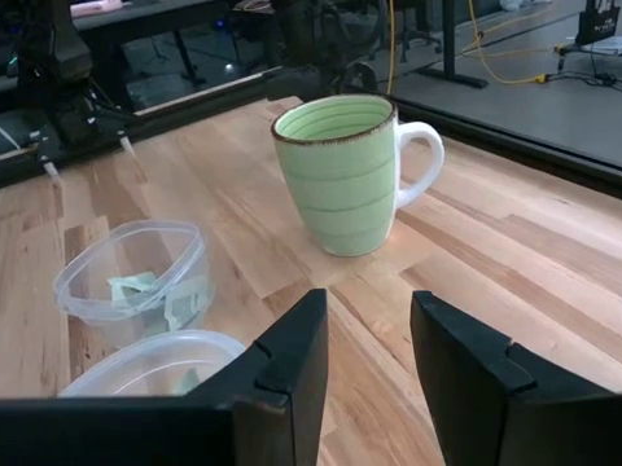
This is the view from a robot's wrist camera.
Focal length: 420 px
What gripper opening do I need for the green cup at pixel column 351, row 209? Best guess: 11.8 centimeters.
